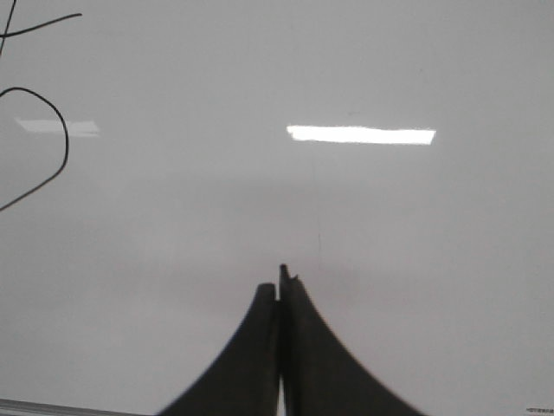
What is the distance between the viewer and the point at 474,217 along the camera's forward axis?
0.307 meters

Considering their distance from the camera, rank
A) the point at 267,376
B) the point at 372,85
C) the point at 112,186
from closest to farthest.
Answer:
the point at 267,376 → the point at 372,85 → the point at 112,186

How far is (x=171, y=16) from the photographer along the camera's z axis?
319mm

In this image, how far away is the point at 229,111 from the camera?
0.320 meters

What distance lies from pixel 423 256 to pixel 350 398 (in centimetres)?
26.8

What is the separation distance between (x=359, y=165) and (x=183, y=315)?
0.589ft

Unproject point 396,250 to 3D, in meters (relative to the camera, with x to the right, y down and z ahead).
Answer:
(0.090, 0.038, 0.315)

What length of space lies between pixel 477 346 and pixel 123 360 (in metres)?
0.274

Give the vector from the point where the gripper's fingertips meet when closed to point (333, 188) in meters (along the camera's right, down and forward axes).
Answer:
(0.041, -0.039, 0.200)

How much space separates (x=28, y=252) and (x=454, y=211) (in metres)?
0.332

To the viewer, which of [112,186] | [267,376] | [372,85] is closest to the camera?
[267,376]

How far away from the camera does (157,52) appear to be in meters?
0.322

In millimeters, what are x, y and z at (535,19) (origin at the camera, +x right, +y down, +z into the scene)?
(178, -121, 292)

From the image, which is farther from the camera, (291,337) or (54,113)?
(54,113)

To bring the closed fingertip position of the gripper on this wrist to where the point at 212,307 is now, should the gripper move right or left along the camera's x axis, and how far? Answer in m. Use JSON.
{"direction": "left", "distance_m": 0.051}

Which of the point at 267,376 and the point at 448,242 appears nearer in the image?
the point at 267,376

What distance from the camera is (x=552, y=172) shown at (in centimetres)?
29.9

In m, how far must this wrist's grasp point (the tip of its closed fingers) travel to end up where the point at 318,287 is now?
0.213

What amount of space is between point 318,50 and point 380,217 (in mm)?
130

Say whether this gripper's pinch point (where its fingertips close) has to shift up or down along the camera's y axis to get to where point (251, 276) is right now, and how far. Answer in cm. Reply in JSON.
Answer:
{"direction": "down", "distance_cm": 2.9}

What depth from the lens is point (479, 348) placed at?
0.315 m

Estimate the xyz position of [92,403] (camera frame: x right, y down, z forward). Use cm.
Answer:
(-15.0, 16.9, 35.4)

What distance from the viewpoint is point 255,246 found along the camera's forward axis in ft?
1.072

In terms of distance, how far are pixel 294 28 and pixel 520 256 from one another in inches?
9.04

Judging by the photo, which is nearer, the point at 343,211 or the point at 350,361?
the point at 350,361

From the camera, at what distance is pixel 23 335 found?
13.96 inches

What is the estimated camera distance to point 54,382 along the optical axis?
0.356 metres
